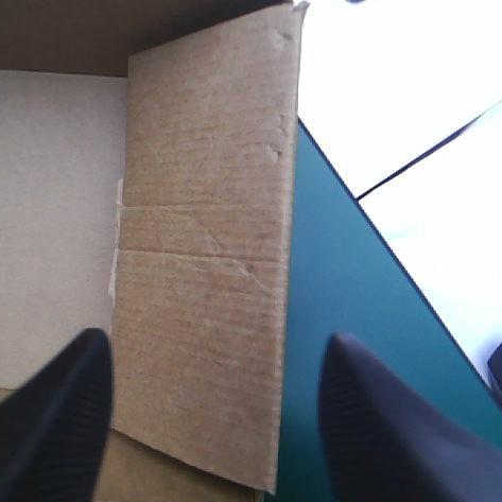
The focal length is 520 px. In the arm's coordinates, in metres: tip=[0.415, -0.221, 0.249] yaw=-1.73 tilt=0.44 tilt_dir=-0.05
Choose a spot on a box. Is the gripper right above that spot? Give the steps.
Box: at (50, 188)
Spot straight below the gripper: (223, 331)
Error right in the picture ~ -0.102 m
Error up in the picture ~ 0.068 m
Picture right, in the arm's axes = (cos(yaw), sin(yaw)) = (cos(-1.73), sin(-1.73)) = (-0.159, -0.987)
Picture up, in the arm's axes = (-sin(yaw), cos(yaw)) = (0.987, -0.159)
Move = error right * picture right + error up * picture up = -0.102 * (-0.159, -0.987) + 0.068 * (0.987, -0.159) = (0.083, 0.090) m
New position = tip + move = (0.415, -0.221) + (0.083, 0.090) = (0.498, -0.131) m
Distance to move = sqrt(0.083**2 + 0.090**2) = 0.122 m
Lined up (within 0.02 m)? 0.122 >= 0.02, so no
